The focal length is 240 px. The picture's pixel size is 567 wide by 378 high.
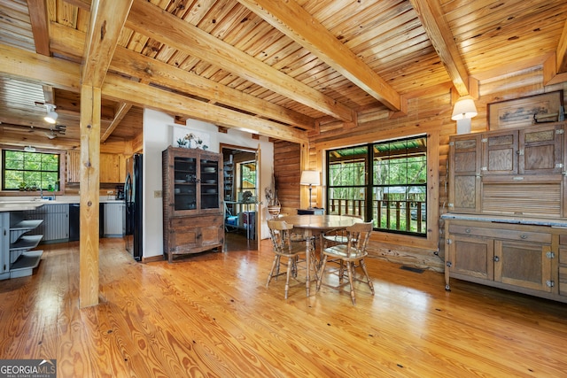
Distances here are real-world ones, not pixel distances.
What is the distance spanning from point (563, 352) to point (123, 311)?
372 cm

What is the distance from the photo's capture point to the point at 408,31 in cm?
235

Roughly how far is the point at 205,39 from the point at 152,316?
273 centimetres

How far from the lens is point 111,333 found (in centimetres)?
199

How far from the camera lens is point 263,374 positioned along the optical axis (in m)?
1.54

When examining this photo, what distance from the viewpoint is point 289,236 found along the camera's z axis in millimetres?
2879

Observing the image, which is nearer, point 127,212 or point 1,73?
point 1,73

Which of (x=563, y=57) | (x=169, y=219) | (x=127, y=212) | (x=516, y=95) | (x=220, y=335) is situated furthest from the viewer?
(x=127, y=212)

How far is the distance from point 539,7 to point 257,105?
11.0 feet

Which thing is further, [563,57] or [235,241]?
[235,241]

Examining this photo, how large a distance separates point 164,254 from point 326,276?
9.36 ft

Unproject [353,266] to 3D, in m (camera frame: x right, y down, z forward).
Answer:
(0.83, 0.92, 2.82)

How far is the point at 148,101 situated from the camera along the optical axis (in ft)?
10.2

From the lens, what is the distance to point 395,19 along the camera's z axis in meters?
2.19

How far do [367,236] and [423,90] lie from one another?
263 centimetres

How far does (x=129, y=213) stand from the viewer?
15.8ft

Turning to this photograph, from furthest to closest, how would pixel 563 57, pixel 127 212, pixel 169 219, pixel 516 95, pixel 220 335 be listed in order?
pixel 127 212 > pixel 169 219 > pixel 516 95 > pixel 563 57 > pixel 220 335

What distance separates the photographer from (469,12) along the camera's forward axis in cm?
210

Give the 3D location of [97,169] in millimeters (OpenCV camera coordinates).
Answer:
(-1971, -206, 2506)

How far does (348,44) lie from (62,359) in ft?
12.1

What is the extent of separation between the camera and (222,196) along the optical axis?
184 inches

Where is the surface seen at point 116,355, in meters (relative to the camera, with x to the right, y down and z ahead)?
(-1.21, 1.21, 1.72)

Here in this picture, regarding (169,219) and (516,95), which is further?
(169,219)
